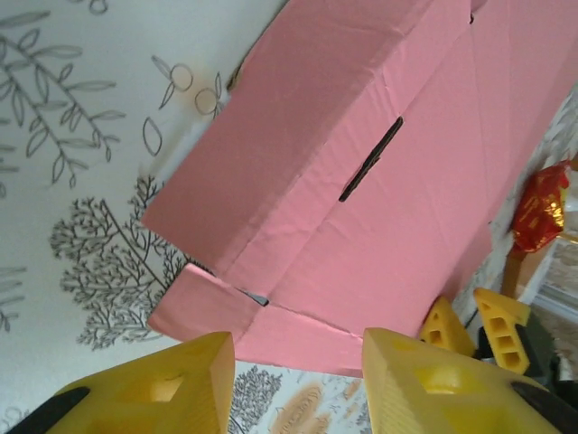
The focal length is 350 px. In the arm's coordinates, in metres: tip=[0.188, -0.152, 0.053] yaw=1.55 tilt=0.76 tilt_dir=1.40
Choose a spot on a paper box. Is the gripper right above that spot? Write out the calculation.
Paper box: pixel (336, 198)
Spot straight below the gripper: (232, 289)
Gap right in the picture ≈ 0.043 m
Gap up in the picture ≈ 0.018 m
Picture right, in the arm's axes = (cos(yaw), sin(yaw)) = (cos(1.55), sin(1.55)) = (0.021, 1.000)
Picture up, in the arm's axes = (-sin(yaw), cos(yaw)) = (-1.000, 0.021)
Move = gap right * picture right + gap up * picture up = 0.043 * (0.021, 1.000) + 0.018 * (-1.000, 0.021) = (-0.017, 0.043) m
New position = tip + move = (0.188, -0.152) + (-0.017, 0.043) = (0.171, -0.109) m
Distance to move = sqrt((-0.017)^2 + 0.043^2) = 0.046 m
Lined up (within 0.02 m)? 0.046 >= 0.02, so no
